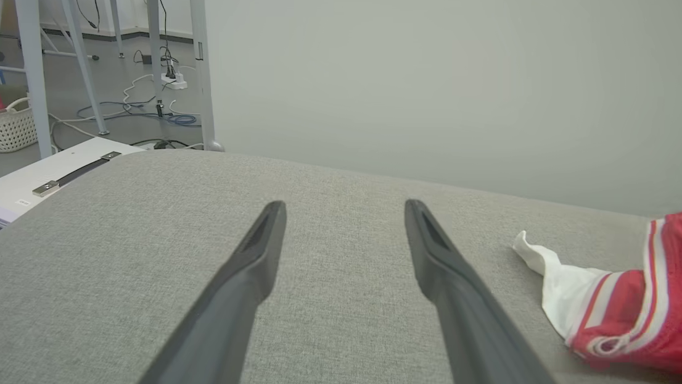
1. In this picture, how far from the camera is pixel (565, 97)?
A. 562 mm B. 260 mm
A
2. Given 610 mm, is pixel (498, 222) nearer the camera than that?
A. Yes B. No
A
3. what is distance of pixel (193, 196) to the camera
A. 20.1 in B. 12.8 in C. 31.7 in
B
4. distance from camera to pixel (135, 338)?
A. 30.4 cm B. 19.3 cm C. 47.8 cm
B
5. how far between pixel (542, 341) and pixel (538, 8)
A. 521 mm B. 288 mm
A
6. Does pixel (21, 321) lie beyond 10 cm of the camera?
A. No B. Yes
B
